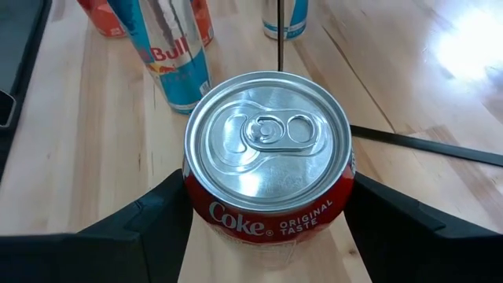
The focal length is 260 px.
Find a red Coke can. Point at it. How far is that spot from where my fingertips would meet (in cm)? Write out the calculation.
Where the fingertips would meet: pixel (274, 182), depth: about 10.9 cm
Red Coke can: pixel (268, 170), depth: about 7.9 cm
Ahead = object depth - fingertip depth = 7.9 - 10.9 = -3.0 cm
Right of the fingertips: about -0.5 cm
Down from the fingertips: about -0.9 cm
Total distance = sqrt(ahead^2 + right^2 + down^2) = sqrt((-3.0)^2 + (-0.5)^2 + (-0.9)^2) = 3.2 cm
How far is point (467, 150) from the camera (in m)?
0.208
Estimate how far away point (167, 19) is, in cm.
17.3
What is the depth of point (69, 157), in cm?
24.5
